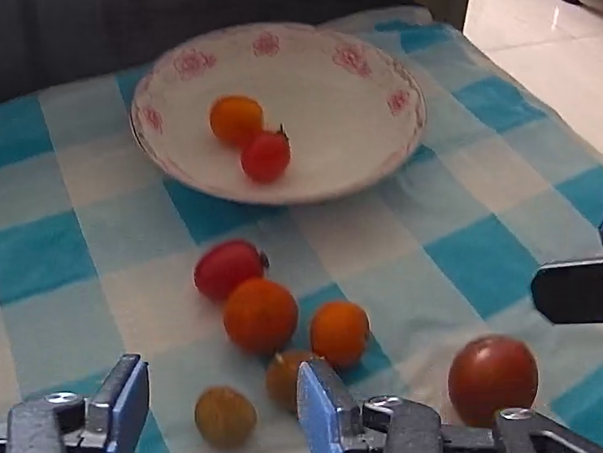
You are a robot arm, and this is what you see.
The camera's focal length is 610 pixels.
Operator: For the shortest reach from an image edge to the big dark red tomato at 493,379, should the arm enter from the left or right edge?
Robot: right
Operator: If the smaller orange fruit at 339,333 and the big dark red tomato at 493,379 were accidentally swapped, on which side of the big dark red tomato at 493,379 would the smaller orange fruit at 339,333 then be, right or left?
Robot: right
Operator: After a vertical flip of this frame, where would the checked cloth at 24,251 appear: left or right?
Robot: left
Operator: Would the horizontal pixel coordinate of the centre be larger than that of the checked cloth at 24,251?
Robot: yes
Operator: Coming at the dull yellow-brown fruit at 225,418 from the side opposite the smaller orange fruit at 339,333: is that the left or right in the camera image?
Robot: left
